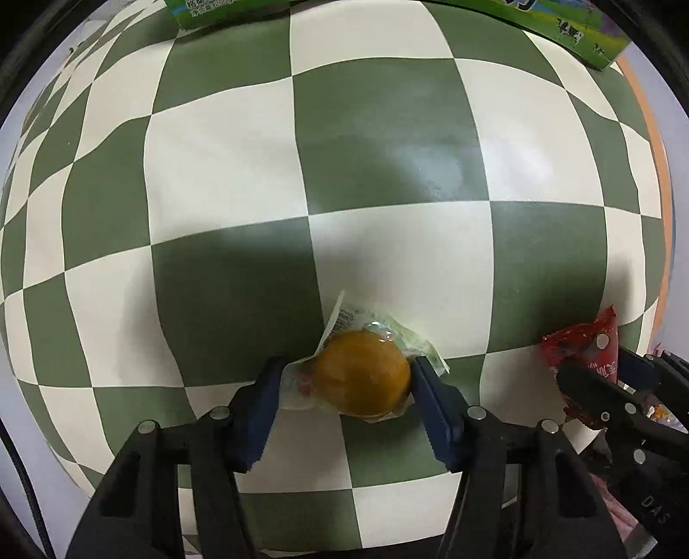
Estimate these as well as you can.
1. Please compute the straight-line distance between the green-and-white checkered cloth at pixel (387, 150) and pixel (315, 192).
33 mm
2. How far off is the green-and-white checkered cloth at pixel (387, 150) from whoever took this picture?
92 mm
3. Guess how far pixel (222, 328) is from the lens.
108 mm
4. I want to know how far pixel (529, 283) is from the camera.
100 mm
5. At what distance from the camera does pixel (525, 350) appear?
108 mm
6. how far pixel (525, 350) from pixel (344, 218)
107 mm
7. Pixel (344, 218) — depth?
99 mm
